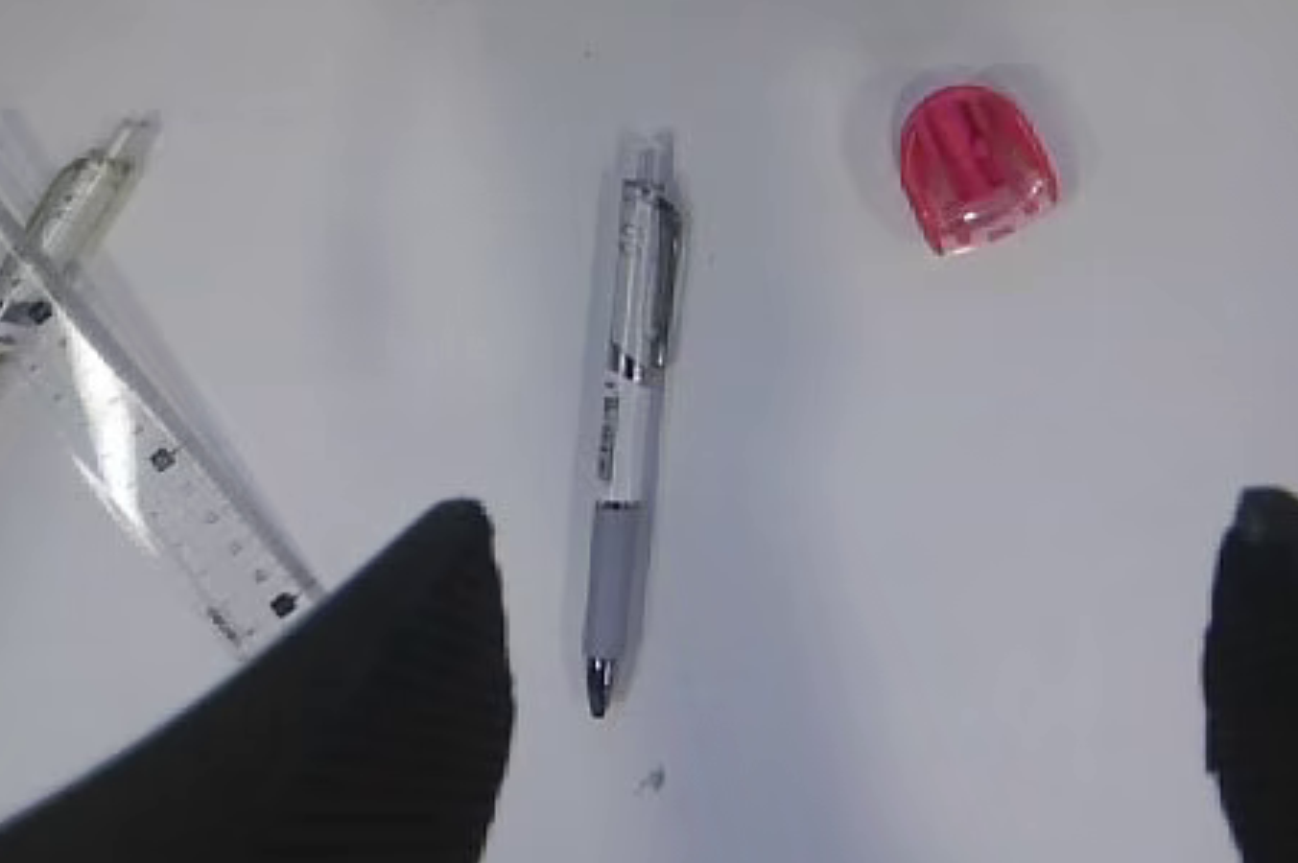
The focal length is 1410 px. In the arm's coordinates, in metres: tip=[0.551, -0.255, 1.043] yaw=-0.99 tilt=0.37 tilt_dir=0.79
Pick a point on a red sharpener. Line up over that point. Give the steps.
Red sharpener: pixel (979, 179)
Going straight down, the gripper lands at: (905, 271)
Error right in the picture ≈ 0.020 m
Error up in the picture ≈ 0.024 m
Picture right, in the arm's axes = (cos(yaw), sin(yaw)) = (cos(-0.99), sin(-0.99)) = (0.549, -0.836)
Picture up, in the arm's axes = (-sin(yaw), cos(yaw)) = (0.836, 0.549)
Move = error right * picture right + error up * picture up = 0.020 * (0.549, -0.836) + 0.024 * (0.836, 0.549) = (0.031, -0.004) m
Target = tip + move = (0.551, -0.255) + (0.031, -0.004) = (0.582, -0.259) m
Length of the move = sqrt(0.031^2 + (-0.004)^2) = 0.031 m
Lined up to begin with (within 0.02 m)? 0.031 >= 0.02, so no
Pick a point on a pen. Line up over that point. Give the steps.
Pen: pixel (646, 208)
Going straight down, the gripper lands at: (905, 271)
Error right in the picture ≈ -0.067 m
Error up in the picture ≈ 0.016 m
Picture right, in the arm's axes = (cos(yaw), sin(yaw)) = (cos(-0.99), sin(-0.99)) = (0.549, -0.836)
Picture up, in the arm's axes = (-sin(yaw), cos(yaw)) = (0.836, 0.549)
Move = error right * picture right + error up * picture up = -0.067 * (0.549, -0.836) + 0.016 * (0.836, 0.549) = (-0.023, 0.065) m
Target = tip + move = (0.551, -0.255) + (-0.023, 0.065) = (0.528, -0.190) m
Length of the move = sqrt((-0.023)^2 + 0.065^2) = 0.069 m
Lined up to begin with (within 0.02 m)? 0.069 >= 0.02, so no
